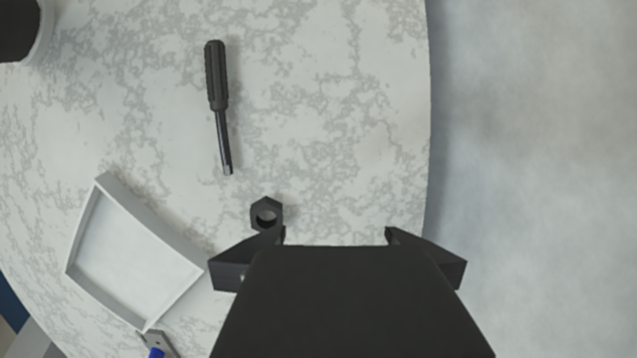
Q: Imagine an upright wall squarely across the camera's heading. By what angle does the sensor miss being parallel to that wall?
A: 68°
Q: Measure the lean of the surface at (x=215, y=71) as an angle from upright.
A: 81°
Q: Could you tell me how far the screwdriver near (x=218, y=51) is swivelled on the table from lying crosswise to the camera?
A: 87°
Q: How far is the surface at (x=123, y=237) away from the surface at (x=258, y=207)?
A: 7.1 inches
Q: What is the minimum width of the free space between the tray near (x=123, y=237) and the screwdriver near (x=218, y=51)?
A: 3.8 inches
